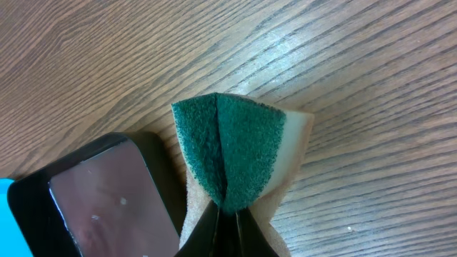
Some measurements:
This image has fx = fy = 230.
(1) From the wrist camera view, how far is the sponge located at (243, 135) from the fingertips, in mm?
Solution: Approx. 33 mm.
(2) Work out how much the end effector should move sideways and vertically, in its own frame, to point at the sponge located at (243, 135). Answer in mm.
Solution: 7 mm right, then 32 mm up.
